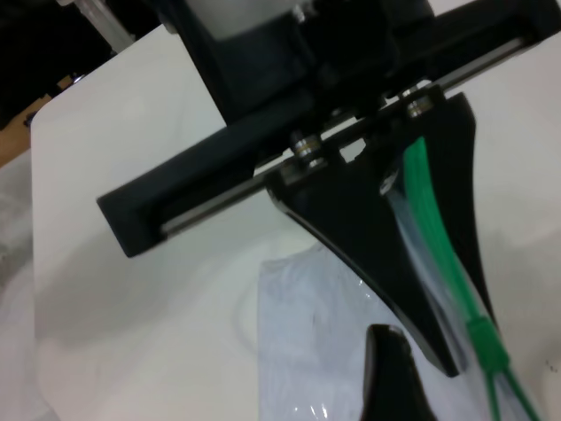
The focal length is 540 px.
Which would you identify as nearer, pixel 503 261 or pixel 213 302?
pixel 503 261

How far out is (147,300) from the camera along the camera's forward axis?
0.427 meters

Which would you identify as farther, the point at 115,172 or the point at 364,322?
the point at 115,172

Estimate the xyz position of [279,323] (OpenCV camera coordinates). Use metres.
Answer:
(-0.001, 0.075, 0.358)

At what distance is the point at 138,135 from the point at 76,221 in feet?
0.349

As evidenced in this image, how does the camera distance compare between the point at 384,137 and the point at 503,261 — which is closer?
the point at 384,137

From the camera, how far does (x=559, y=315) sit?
0.282 m

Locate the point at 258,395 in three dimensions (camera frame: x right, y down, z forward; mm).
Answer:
(-14, 116, 338)

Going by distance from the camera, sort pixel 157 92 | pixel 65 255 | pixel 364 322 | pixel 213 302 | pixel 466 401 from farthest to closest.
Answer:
pixel 157 92, pixel 65 255, pixel 213 302, pixel 364 322, pixel 466 401

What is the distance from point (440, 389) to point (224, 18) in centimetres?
23.0

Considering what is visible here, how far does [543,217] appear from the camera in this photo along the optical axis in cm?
31.3

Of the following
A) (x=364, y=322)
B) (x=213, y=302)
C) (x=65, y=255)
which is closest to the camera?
(x=364, y=322)

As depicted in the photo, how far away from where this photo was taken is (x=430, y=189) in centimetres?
15.4

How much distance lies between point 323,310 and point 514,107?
185mm

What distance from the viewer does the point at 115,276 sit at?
45.9 centimetres

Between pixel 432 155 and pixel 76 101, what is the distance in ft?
1.931

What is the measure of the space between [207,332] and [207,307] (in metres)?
0.020

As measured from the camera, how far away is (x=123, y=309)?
17.05 inches

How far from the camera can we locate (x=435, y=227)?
0.151 meters

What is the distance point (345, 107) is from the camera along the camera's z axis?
0.155 m

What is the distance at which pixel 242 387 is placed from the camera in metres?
0.346

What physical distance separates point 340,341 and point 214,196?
0.201m

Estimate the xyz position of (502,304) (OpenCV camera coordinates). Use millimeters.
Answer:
(122, 52, 298)
